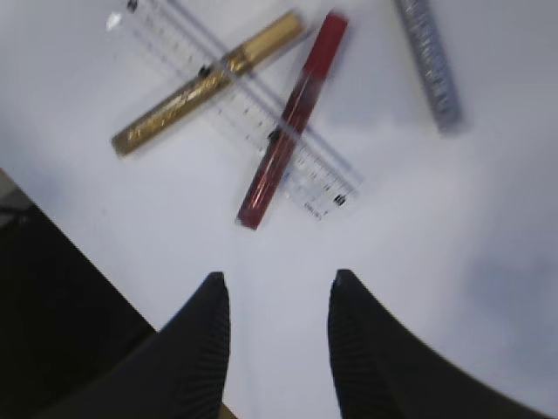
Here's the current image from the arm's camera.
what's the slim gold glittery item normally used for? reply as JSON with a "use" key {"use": "decorating crafts with glitter glue"}
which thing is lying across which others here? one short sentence The clear plastic strip lies across the gold pen and the dark red pen.
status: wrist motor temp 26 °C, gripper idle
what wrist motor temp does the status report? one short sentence The wrist motor is at 26 °C.
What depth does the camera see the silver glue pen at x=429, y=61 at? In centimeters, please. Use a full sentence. Along the camera's viewing axis, the silver glue pen at x=429, y=61 is 21.5 cm out.
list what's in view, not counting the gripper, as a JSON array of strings ["gold glitter pen", "dark red pen", "silver-grey pen", "clear plastic strip", "white surface"]
